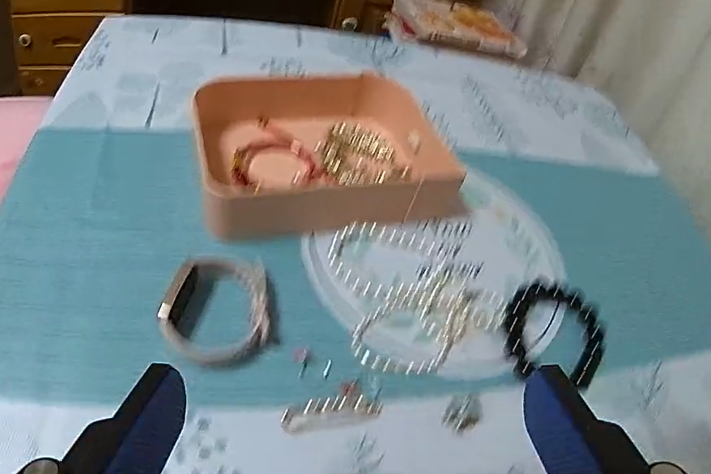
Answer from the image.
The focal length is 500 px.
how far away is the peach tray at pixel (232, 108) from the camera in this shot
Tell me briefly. The peach tray at pixel (232, 108) has a depth from the camera of 381 millimeters.
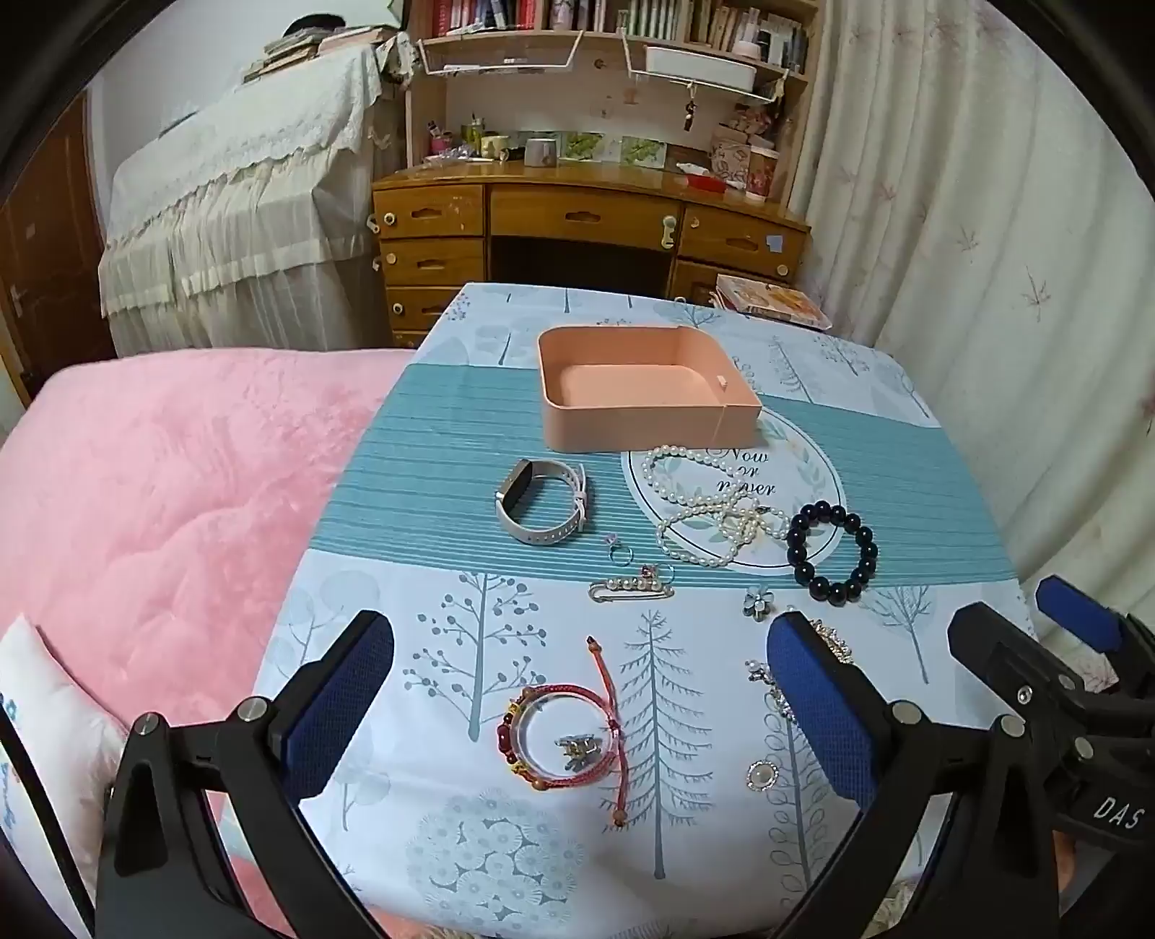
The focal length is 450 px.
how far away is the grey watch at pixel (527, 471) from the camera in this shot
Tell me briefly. The grey watch at pixel (527, 471) has a depth from the camera of 312 millimeters.
